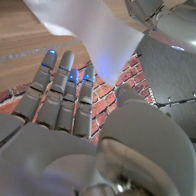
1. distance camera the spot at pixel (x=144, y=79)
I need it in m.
1.142 m
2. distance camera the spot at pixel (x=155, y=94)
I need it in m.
2.210 m
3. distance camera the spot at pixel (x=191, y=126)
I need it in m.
2.061 m
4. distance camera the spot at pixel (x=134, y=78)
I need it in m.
1.082 m
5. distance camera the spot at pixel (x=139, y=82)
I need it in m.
1.102 m
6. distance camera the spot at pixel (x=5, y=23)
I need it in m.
0.175 m
